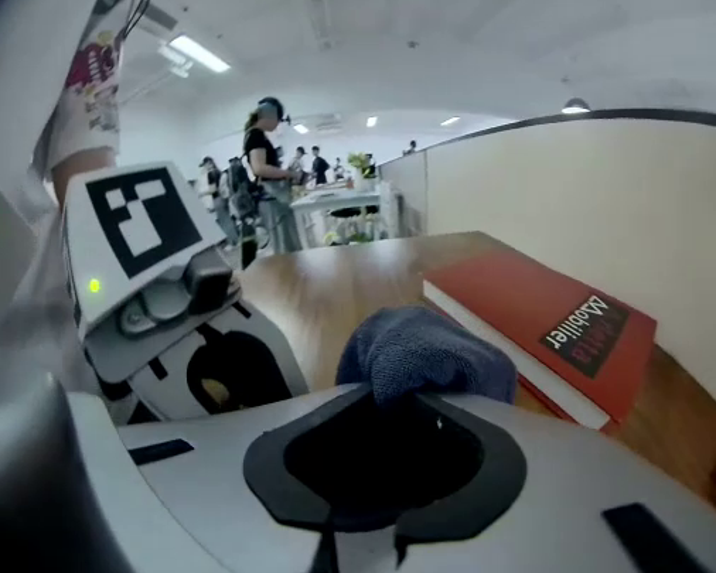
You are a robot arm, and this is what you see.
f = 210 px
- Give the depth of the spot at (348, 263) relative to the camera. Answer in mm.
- Roughly 420 mm.
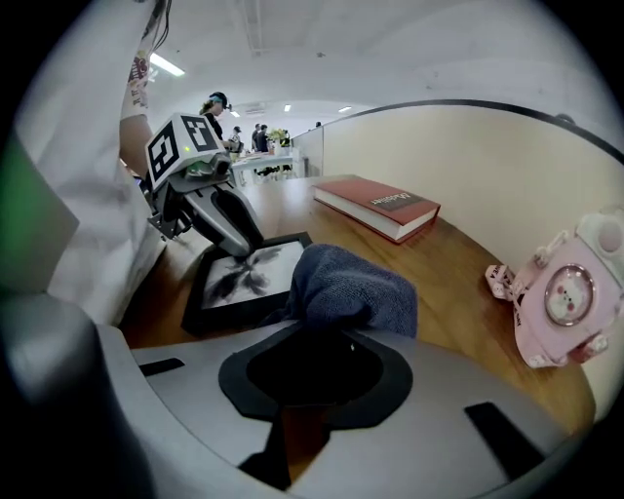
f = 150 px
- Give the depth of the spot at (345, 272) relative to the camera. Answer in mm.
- Roughly 104 mm.
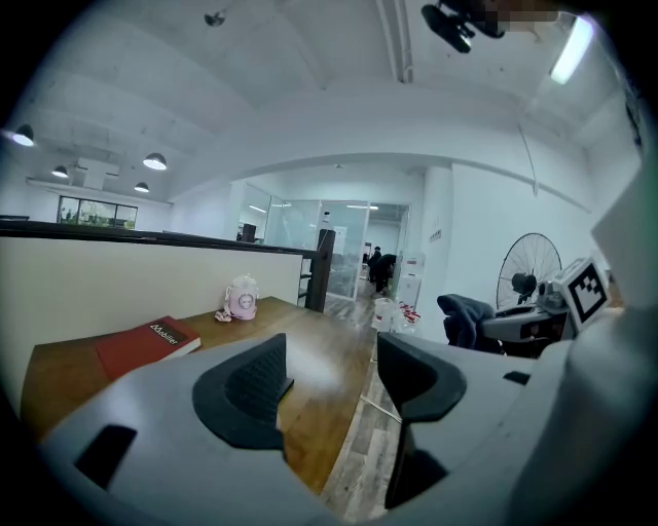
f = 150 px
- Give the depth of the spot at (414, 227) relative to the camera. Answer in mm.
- Roughly 3076 mm.
